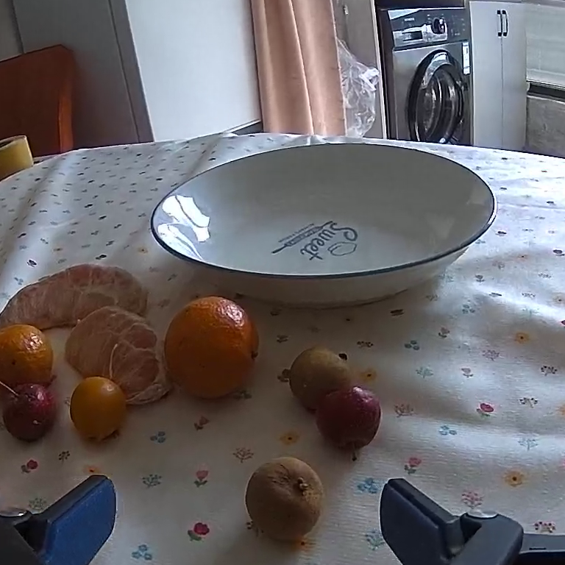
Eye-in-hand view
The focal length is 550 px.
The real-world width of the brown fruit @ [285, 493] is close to one inch.
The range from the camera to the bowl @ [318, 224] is fourteen inches.
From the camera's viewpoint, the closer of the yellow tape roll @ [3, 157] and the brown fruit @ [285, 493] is the brown fruit.
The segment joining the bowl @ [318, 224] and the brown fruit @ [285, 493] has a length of nine inches.
